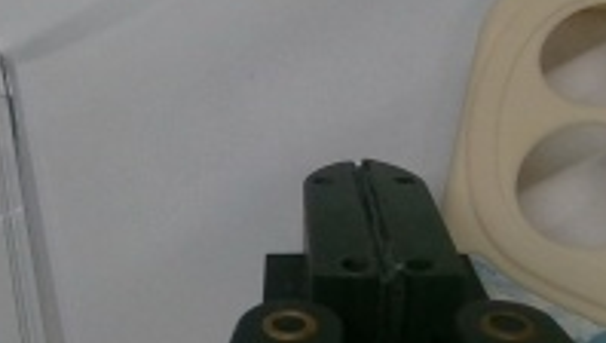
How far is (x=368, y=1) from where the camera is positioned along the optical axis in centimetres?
13.2

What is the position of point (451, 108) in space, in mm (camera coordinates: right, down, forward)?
(26, -11, 117)

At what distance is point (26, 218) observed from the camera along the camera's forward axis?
0.141m

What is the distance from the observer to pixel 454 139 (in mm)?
115

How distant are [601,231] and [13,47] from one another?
14.0 centimetres

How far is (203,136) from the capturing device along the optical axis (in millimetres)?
134

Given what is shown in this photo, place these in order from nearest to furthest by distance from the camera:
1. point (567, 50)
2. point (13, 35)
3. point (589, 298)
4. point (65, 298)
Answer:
point (589, 298)
point (567, 50)
point (65, 298)
point (13, 35)

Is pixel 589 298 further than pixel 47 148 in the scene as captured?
No

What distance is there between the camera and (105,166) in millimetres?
141

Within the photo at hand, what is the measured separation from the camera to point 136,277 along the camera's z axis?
12.8 cm

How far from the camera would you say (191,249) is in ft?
0.414

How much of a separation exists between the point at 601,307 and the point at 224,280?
6.3 centimetres

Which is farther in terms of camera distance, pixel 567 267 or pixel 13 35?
pixel 13 35

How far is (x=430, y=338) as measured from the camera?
68mm

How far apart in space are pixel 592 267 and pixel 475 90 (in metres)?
0.034

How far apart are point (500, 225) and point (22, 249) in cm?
9.8

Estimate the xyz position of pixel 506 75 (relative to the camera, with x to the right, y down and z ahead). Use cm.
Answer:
(3.2, -1.5, 10.7)

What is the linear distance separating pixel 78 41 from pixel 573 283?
0.398ft

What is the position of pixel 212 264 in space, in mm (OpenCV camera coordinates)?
(-17, 17, 123)

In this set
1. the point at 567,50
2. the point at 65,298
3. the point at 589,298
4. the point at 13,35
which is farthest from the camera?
the point at 13,35

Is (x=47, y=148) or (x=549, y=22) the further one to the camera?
(x=47, y=148)

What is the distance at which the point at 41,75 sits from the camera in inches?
6.22
